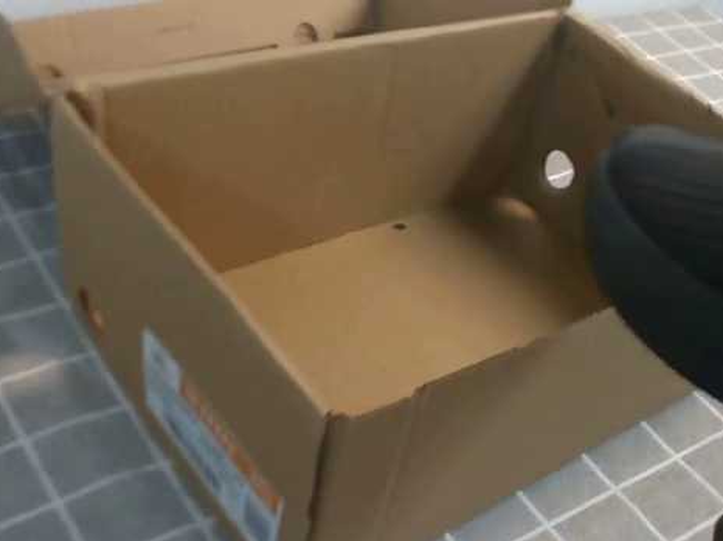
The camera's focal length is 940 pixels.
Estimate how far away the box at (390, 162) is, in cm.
53.9
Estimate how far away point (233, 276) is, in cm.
53.5
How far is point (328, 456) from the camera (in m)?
0.322
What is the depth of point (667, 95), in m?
0.540
